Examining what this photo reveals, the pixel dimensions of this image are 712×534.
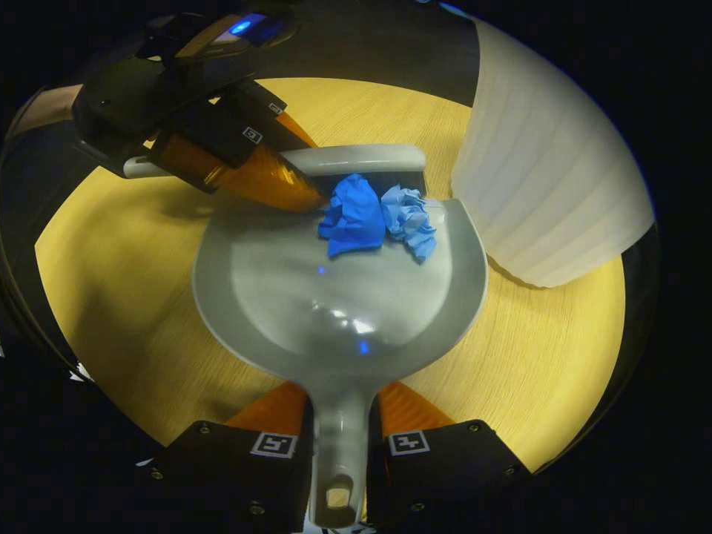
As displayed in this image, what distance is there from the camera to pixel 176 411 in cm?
12.9

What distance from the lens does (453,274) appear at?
163 mm

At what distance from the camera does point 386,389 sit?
0.379 feet

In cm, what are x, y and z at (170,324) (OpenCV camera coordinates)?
(-16.4, 5.3, 16.4)

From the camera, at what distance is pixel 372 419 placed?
0.09 meters

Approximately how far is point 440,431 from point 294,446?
5.2 centimetres

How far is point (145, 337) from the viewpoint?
15.6cm

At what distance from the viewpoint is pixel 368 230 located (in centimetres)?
16.0

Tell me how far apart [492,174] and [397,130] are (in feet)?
0.65

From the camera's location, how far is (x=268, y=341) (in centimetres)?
14.1

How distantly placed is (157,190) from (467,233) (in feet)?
1.20

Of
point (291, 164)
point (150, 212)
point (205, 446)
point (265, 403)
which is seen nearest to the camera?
point (205, 446)

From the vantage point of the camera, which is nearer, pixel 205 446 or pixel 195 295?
pixel 205 446

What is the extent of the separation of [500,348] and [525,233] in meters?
0.10

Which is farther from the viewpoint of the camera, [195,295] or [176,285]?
[176,285]

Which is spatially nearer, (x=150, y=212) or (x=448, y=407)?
(x=448, y=407)

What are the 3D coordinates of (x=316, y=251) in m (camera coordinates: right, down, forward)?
(-0.028, -0.013, 0.171)

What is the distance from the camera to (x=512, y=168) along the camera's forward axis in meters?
0.12

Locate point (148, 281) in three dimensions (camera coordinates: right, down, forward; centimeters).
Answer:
(-20.7, 1.0, 17.9)

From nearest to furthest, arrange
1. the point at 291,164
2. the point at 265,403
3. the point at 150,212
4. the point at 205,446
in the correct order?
1. the point at 205,446
2. the point at 265,403
3. the point at 291,164
4. the point at 150,212

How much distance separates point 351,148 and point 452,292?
0.13 m

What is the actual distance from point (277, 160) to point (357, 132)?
0.20 metres

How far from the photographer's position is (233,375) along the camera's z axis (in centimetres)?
15.0
